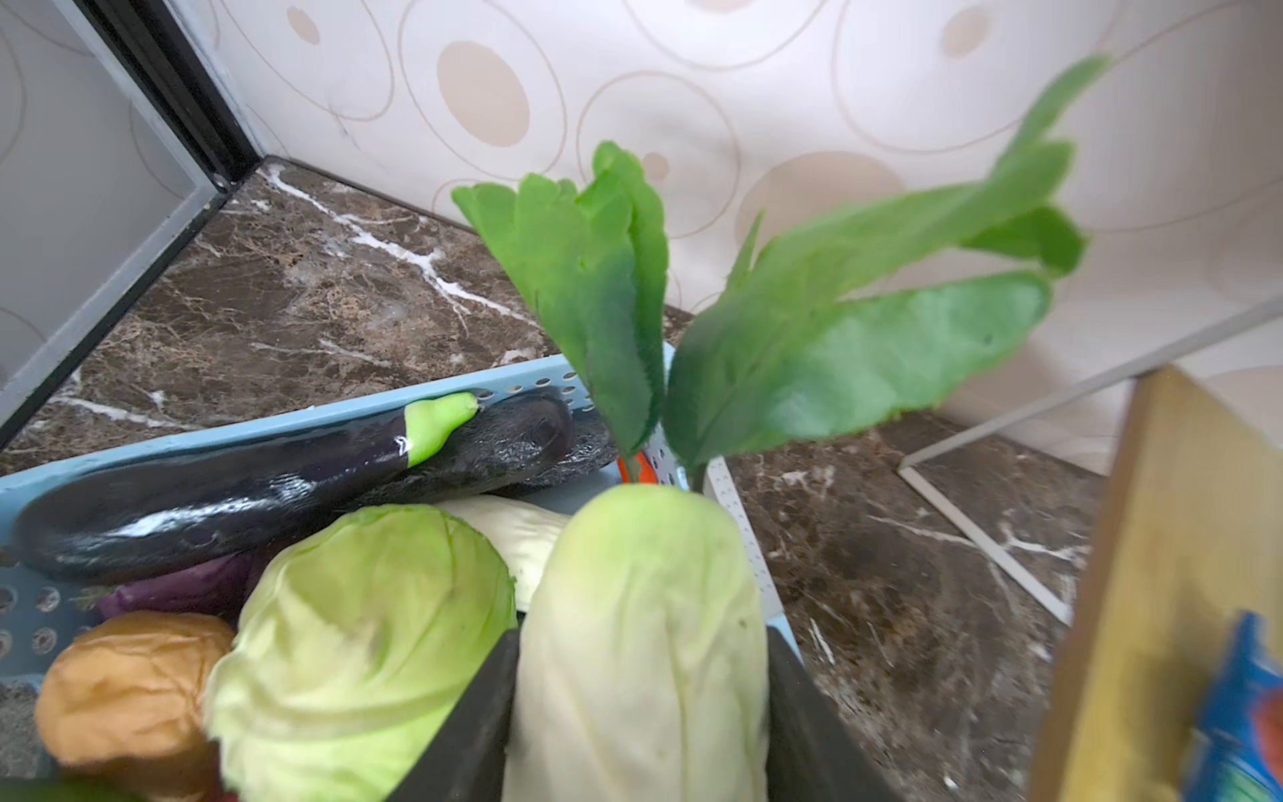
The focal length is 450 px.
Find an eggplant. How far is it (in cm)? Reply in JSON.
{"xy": [140, 519], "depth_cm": 16.3}
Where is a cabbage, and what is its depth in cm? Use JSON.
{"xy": [376, 616], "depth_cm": 13.7}
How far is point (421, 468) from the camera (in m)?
0.211
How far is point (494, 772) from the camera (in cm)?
7.0
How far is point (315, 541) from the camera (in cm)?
15.2
